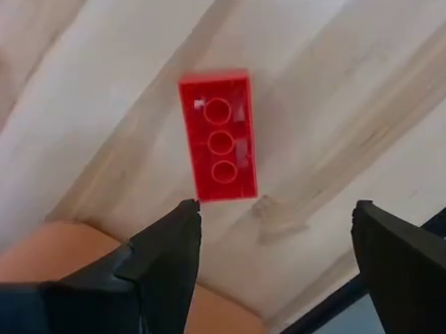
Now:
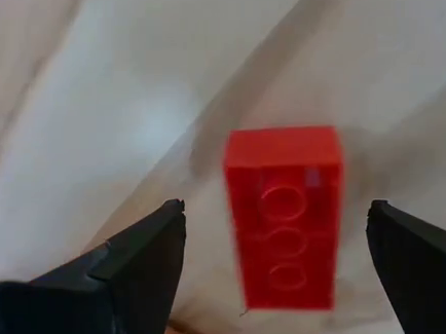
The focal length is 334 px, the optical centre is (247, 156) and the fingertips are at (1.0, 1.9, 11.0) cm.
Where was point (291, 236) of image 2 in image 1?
[224, 137]
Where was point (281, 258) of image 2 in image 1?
[218, 155]
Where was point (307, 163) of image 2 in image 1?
[232, 78]
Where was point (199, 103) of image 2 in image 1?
[163, 59]
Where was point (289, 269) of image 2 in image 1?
[224, 165]
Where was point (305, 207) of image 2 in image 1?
[231, 113]
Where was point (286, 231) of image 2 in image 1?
[220, 133]
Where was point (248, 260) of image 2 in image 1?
[197, 158]
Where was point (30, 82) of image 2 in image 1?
[48, 47]
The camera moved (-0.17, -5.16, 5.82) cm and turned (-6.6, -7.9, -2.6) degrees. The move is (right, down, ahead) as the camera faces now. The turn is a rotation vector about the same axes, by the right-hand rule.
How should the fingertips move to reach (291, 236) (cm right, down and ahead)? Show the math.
Match in image 1: (224, 137)
Lens distortion: small
With the camera's turn undone = (224, 137) rotated by (6.6, 7.9, 2.6) degrees = (272, 98)
Shift in y = 98 − 236 = -138 px
Pixels from centre = 98 − 156 = -58 px
Depth = (focal length × move down − pixels from centre × move ahead) ÷ shift = (334 × (-5.16) − (-58) × 5.82) ÷ (-138) = (-1723.44 − (-337.56)) ÷ (-138) = -1385.88 ÷ (-138) = 10.0 cm
Right of the camera = (x − centre x) × depth ÷ focal length = (291 − 247) × 10.0 ÷ 334 = 1.3 cm
Down from the camera = (y − centre y) × depth ÷ focal length = (236 − 156) × 10.0 ÷ 334 = 2.4 cm
Offset = (right, down, depth) − fingertips = (1.3, 2.4, 10.0) − (1.0, 1.9, 11.0) = (0.3, 0.5, -1.0) cm
Between the fingers? yes
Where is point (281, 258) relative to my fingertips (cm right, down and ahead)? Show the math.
Match in image 1: (218, 155)
Lens distortion: small
With the camera's turn undone = (218, 155) rotated by (6.6, 7.9, 2.6) degrees = (265, 116)
Shift in y = 116 − 258 = -142 px
Pixels from centre = 116 − 156 = -40 px
Depth = (focal length × move down − pixels from centre × move ahead) ÷ shift = (334 × (-5.16) − (-40) × 5.82) ÷ (-142) = (-1723.44 − (-232.8)) ÷ (-142) = -1490.64 ÷ (-142) = 10.5 cm
Right of the camera = (x − centre x) × depth ÷ focal length = (281 − 247) × 10.5 ÷ 334 = 1.1 cm
Down from the camera = (y − centre y) × depth ÷ focal length = (258 − 156) × 10.5 ÷ 334 = 3.2 cm
Offset = (right, down, depth) − fingertips = (1.1, 3.2, 10.5) − (1.0, 1.9, 11.0) = (0.1, 1.3, -0.5) cm
Between the fingers? maybe
